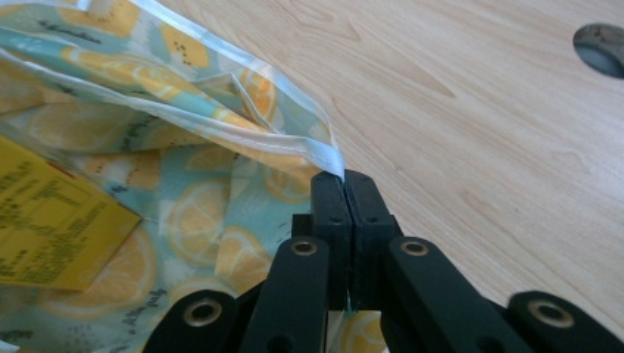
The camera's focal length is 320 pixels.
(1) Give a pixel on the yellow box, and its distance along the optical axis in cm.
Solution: (x=50, y=227), 11.4 centimeters
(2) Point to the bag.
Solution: (x=205, y=199)
